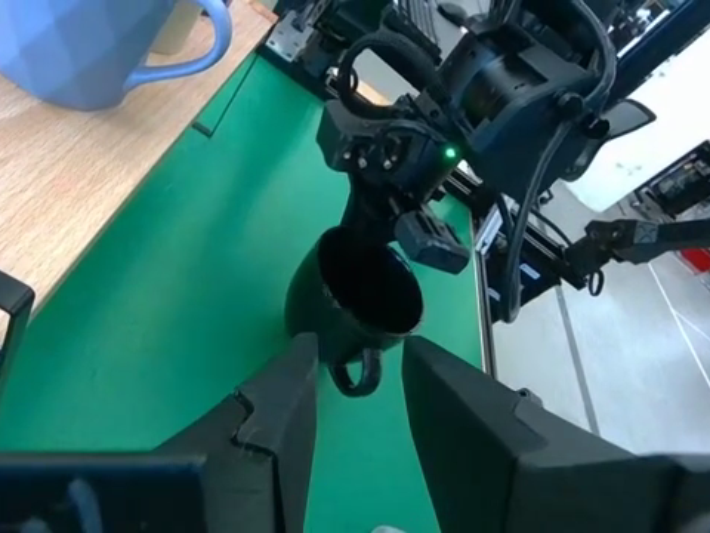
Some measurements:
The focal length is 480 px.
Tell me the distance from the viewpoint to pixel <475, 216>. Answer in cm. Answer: 84.0 centimeters
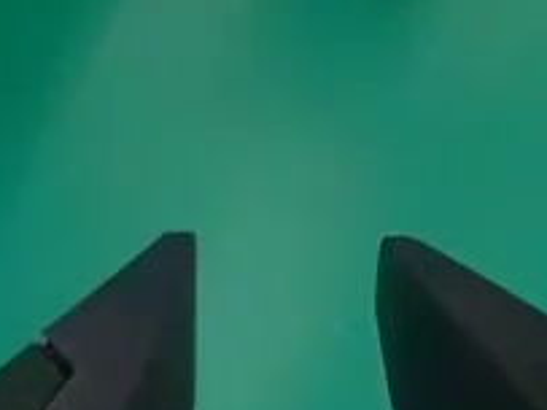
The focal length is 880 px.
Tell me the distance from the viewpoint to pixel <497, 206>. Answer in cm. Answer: 34.9 centimeters
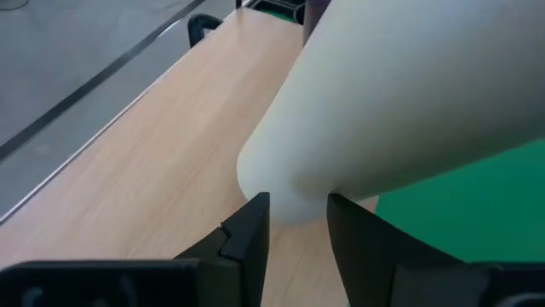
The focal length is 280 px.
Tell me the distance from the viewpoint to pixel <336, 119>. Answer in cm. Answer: 9.1 centimeters
